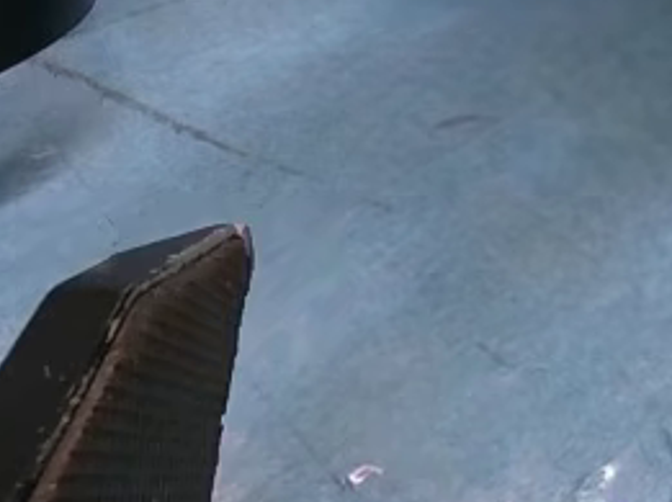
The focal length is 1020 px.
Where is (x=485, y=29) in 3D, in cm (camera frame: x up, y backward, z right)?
(4.0, -18.1, 2.7)

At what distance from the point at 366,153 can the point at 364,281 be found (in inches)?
1.03

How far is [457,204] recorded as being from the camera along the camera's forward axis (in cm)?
15.5

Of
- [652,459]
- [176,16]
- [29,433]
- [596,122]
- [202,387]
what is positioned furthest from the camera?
[176,16]

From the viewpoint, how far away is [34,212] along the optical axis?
0.545 feet

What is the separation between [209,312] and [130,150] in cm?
8.0

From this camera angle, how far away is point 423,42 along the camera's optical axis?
181 millimetres

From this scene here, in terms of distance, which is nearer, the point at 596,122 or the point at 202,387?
the point at 202,387

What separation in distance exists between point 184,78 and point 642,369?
0.10 meters

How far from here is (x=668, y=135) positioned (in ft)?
0.52

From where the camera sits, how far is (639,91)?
16.5 centimetres

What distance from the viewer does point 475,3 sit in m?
0.19

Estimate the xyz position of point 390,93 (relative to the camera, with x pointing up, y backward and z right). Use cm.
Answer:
(2.7, -17.3, 0.9)

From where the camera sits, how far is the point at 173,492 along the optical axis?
0.292 ft

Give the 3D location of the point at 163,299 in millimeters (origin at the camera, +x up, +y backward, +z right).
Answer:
(-4, -87, -14)

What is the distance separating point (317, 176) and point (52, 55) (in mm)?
61

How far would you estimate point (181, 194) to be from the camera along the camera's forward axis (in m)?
0.16

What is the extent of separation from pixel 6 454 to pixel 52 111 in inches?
4.73

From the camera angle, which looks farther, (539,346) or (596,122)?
(596,122)

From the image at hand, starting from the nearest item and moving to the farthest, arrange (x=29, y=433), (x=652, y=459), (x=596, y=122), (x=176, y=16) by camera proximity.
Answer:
(x=29, y=433), (x=652, y=459), (x=596, y=122), (x=176, y=16)

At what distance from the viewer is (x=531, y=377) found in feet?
0.44

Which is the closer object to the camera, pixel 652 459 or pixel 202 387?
pixel 202 387

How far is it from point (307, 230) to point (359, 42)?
45 millimetres
